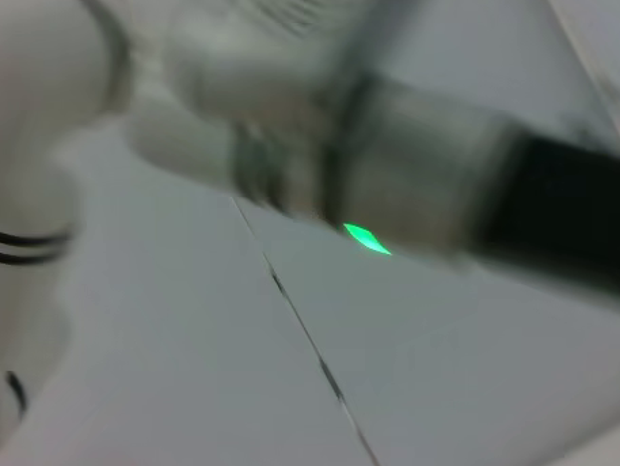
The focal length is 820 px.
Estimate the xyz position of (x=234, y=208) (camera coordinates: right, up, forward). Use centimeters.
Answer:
(-7.5, 2.4, 81.0)

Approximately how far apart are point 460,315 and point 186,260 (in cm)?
27.9

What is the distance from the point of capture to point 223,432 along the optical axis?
2.630ft

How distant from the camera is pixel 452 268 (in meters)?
0.822

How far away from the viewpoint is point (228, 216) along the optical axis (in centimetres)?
80.9

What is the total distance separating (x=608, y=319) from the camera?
832 mm

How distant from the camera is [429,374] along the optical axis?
81.8 centimetres

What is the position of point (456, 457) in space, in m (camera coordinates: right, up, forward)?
(0.147, -0.224, 0.817)

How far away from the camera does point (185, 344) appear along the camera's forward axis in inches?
31.58

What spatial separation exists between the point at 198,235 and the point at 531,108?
0.356 meters

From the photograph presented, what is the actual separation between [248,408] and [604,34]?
19.83 inches

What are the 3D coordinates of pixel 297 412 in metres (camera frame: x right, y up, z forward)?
(-0.012, -0.178, 0.808)

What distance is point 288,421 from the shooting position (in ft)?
2.646

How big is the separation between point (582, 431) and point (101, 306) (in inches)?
19.52

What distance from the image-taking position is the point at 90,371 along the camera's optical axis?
2.607 feet

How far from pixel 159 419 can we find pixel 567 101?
1.690ft

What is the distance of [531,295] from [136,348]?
39.6 centimetres

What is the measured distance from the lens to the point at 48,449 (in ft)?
2.591
